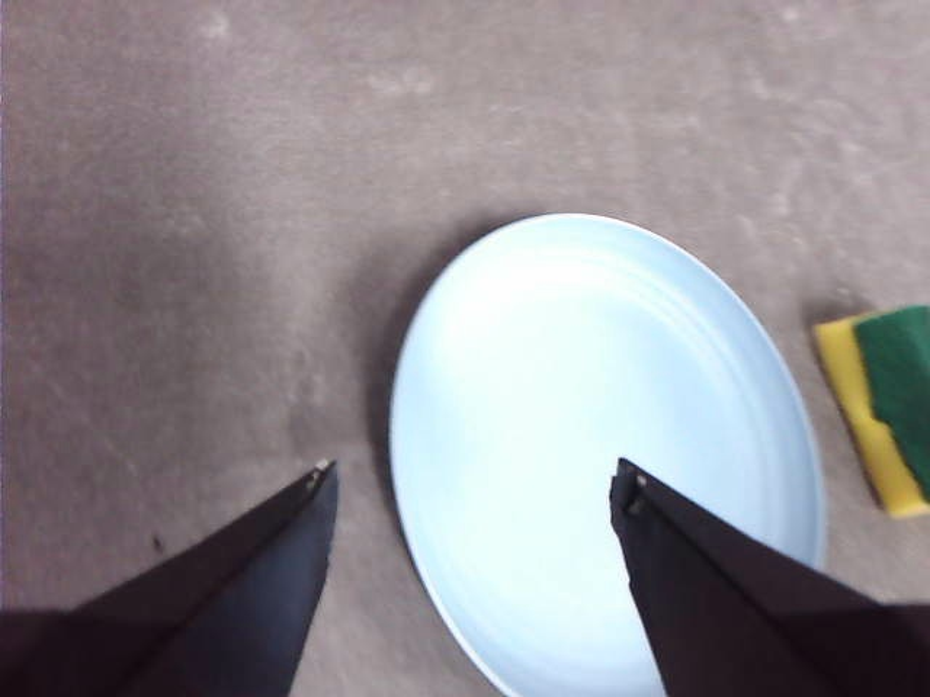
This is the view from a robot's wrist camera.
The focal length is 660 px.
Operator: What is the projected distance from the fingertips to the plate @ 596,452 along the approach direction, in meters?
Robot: Approx. 0.134 meters
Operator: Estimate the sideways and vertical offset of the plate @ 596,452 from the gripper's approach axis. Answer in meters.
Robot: Right 0.051 meters; down 0.068 meters
